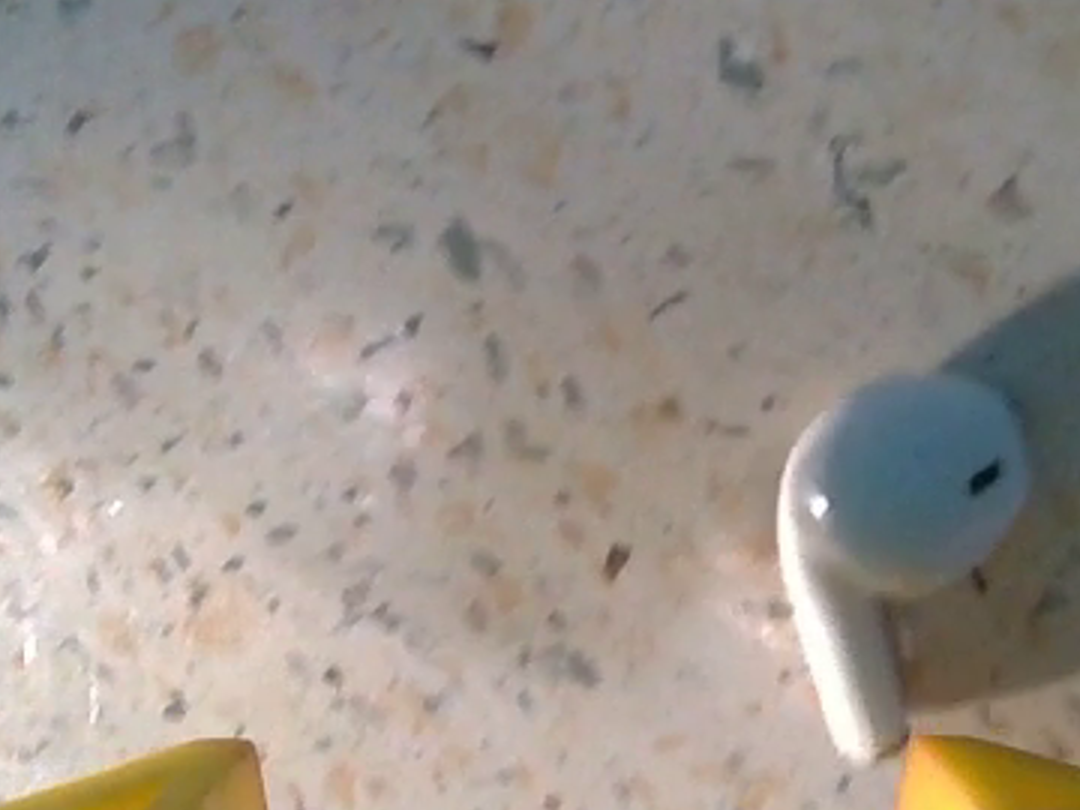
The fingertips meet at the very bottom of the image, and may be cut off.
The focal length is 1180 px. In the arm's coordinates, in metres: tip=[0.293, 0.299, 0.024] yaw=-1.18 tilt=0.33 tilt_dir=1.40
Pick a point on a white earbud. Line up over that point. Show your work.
White earbud: pixel (907, 484)
Where the gripper would land: (620, 708)
Error right in the image: about 0.024 m
Error up in the image: about 0.026 m
Image right, in the arm's axes = (cos(yaw), sin(yaw)) = (cos(-1.18), sin(-1.18)) = (0.381, -0.925)
Image up, in the arm's axes = (-sin(yaw), cos(yaw)) = (0.925, 0.381)
Move = error right * image right + error up * image up = 0.024 * (0.381, -0.925) + 0.026 * (0.925, 0.381) = (0.033, -0.012) m
Goal = tip + move = (0.293, 0.299) + (0.033, -0.012) = (0.326, 0.287) m
Length of the move = sqrt(0.033^2 + (-0.012)^2) = 0.035 m
Lined up before moving (within 0.02 m)? 0.035 >= 0.02, so no
